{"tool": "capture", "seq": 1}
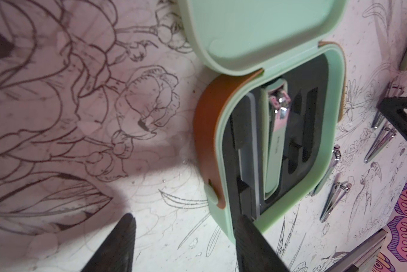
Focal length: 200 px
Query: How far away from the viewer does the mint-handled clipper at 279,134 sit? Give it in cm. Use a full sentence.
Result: The mint-handled clipper at 279,134 sits 11.9 cm from the camera.
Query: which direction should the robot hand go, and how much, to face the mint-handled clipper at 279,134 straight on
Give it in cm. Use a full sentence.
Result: For the TCP to aim directly at the mint-handled clipper at 279,134, the required in-plane correction is 5.5 cm to the right and 2.3 cm up.
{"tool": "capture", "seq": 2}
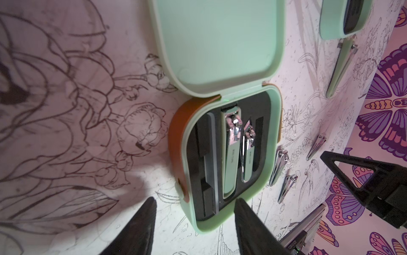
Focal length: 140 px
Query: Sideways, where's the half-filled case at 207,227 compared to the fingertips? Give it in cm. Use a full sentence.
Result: Compared with the fingertips, the half-filled case at 207,227 sits off to the side by 0.9 cm to the right.
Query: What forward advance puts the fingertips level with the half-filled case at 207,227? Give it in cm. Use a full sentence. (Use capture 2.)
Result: Projected onto the approach axis, the distance from the fingertips to the half-filled case at 207,227 comes to 0.9 cm.
